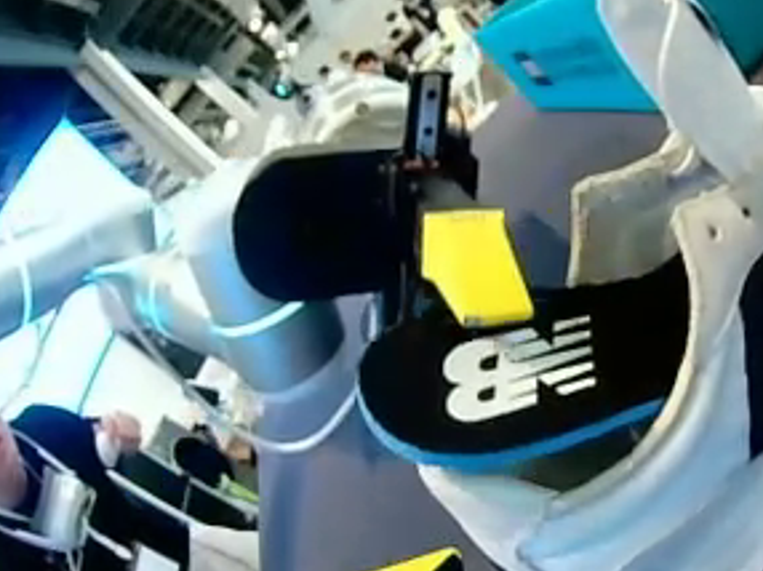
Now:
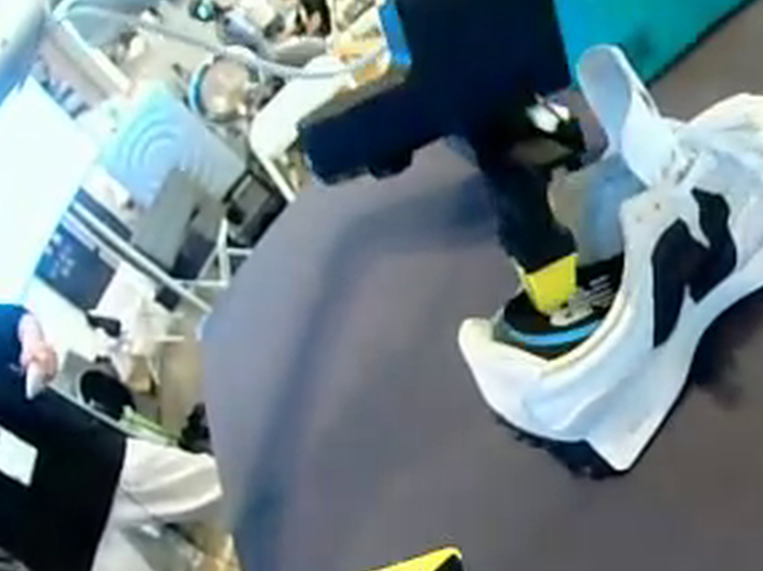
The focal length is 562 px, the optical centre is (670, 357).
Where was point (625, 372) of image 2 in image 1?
[704, 499]
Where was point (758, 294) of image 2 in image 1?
out of view
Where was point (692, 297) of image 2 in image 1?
out of view
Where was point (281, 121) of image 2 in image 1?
hidden
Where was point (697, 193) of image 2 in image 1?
out of view
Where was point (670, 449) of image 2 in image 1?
out of view
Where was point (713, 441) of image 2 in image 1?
out of view
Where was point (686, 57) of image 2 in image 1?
out of view
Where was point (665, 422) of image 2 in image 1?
out of view
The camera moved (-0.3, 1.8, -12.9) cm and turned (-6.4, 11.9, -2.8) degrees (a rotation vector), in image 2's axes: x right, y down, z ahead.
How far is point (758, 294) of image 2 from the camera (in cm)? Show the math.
In image 1: out of view, so can't triangulate
Depth by eye ≈ 36.3 cm
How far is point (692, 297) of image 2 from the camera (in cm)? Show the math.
In image 1: out of view, so can't triangulate
Depth by eye ≈ 32.8 cm
